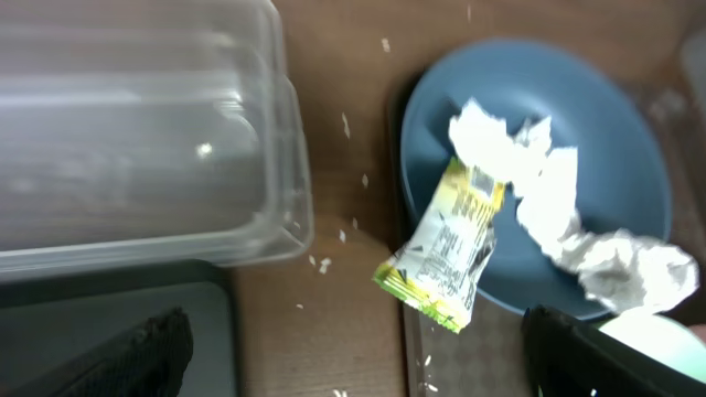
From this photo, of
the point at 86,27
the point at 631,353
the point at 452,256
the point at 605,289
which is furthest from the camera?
the point at 86,27

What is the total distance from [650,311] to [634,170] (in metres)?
0.11

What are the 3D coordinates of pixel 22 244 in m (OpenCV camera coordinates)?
(-0.202, 0.027, 0.215)

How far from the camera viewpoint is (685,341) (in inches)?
9.03

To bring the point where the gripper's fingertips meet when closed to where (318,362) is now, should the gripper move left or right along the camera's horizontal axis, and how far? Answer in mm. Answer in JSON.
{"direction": "left", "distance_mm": 23}

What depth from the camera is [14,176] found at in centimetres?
22.3

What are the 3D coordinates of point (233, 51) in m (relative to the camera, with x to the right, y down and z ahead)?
(-0.097, -0.116, 0.281)

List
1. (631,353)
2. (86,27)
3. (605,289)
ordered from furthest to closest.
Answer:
1. (86,27)
2. (605,289)
3. (631,353)

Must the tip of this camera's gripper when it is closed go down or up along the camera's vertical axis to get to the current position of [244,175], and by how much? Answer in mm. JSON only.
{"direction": "up", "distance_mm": 50}

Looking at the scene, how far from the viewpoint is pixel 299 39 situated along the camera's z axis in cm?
29.6

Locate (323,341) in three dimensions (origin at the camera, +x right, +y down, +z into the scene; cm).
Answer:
(-2.1, 9.3, 23.5)

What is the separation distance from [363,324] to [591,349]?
186mm

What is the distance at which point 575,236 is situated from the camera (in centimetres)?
25.7

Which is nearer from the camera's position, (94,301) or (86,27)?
(94,301)

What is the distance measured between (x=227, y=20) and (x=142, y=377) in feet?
0.94

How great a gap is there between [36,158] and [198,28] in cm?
14.6

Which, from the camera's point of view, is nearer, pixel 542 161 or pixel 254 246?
pixel 254 246

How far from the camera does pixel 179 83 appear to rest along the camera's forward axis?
10.35 inches

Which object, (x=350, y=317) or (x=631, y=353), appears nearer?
(x=631, y=353)

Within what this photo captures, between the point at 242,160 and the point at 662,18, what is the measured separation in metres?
0.47

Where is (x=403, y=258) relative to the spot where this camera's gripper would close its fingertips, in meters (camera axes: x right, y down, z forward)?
(0.026, -0.003, 0.092)

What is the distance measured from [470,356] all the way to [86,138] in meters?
0.30

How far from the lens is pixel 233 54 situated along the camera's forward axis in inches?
11.00

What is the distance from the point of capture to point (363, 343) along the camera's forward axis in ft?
0.78

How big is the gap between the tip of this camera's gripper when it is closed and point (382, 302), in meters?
0.16

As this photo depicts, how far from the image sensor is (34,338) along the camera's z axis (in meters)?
0.20

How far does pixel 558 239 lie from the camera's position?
264 millimetres
